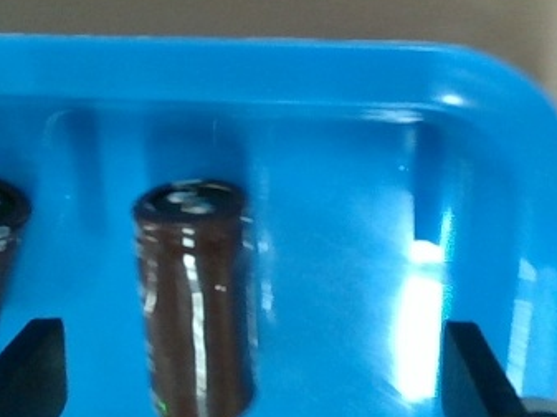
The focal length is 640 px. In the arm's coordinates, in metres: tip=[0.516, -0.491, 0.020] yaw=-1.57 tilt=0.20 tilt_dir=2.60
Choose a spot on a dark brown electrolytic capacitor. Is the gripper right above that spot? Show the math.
Dark brown electrolytic capacitor: pixel (195, 303)
Going straight down, the gripper lands at: (268, 303)
Error right in the picture ≈ -0.014 m
Error up in the picture ≈ 0.017 m
Picture right, in the arm's axes = (cos(yaw), sin(yaw)) = (cos(-1.57), sin(-1.57)) = (0.001, -1.000)
Picture up, in the arm's axes = (-sin(yaw), cos(yaw)) = (1.000, 0.001)
Move = error right × picture right + error up × picture up = -0.014 × (0.001, -1.000) + 0.017 × (1.000, 0.001) = (0.017, 0.014) m
Goal = tip + move = (0.516, -0.491) + (0.017, 0.014) = (0.533, -0.477) m
Distance to move = √(0.017² + 0.014²) = 0.022 m
Lined up (within 0.02 m)? 0.022 ≥ 0.02, so no
